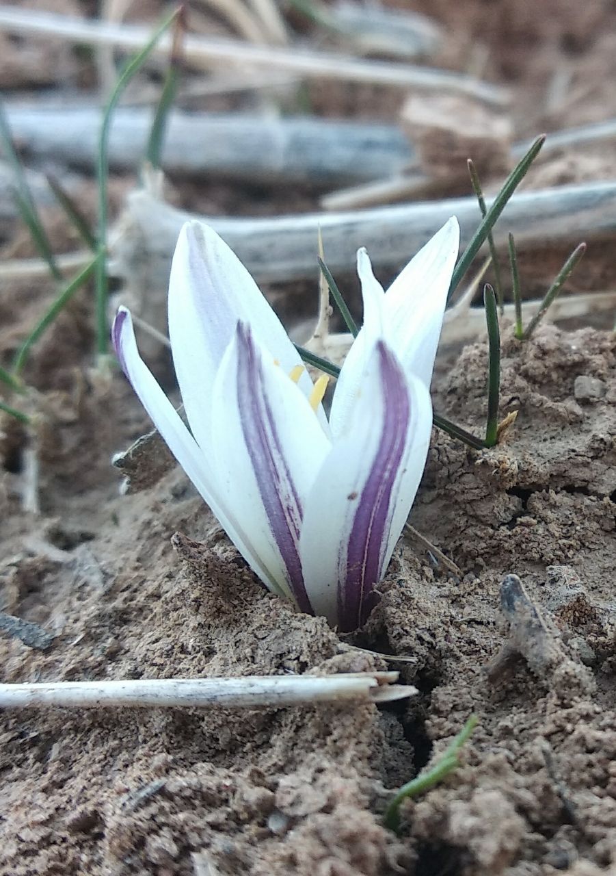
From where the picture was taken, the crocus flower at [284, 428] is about 9.9 centimeters away.
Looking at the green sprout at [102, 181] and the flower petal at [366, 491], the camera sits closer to the flower petal.
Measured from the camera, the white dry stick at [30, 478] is 15.0 centimeters away.
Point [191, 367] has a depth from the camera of 10.9 centimeters.
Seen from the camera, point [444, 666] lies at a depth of 10.7 centimeters.
